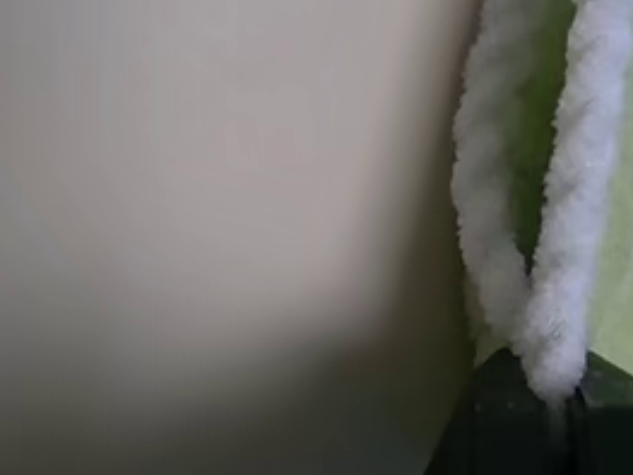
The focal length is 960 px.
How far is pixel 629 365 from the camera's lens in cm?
13.4

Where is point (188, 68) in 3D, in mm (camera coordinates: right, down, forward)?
(-15, -19, 115)

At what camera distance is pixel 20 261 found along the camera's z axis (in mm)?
103

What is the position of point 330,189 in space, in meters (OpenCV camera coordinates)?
(0.002, -0.006, 0.127)

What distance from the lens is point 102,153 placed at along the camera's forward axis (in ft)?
0.355

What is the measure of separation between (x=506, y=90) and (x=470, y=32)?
1.3cm

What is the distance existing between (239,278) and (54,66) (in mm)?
32

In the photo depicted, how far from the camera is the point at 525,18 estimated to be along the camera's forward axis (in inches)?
5.13

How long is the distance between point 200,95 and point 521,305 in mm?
45

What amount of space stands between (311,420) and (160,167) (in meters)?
0.038

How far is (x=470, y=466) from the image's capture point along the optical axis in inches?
3.46

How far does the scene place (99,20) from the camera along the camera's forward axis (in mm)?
109

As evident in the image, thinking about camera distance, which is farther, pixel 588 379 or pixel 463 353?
pixel 463 353

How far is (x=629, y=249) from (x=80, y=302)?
0.076 m

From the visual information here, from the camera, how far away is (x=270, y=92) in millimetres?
122

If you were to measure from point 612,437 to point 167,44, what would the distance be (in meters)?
0.066

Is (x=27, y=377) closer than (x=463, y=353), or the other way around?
(x=27, y=377)

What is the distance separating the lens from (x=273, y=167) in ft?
0.399

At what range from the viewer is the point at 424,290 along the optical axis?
0.452 feet

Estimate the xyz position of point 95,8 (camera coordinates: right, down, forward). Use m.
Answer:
(-0.024, -0.025, 0.108)
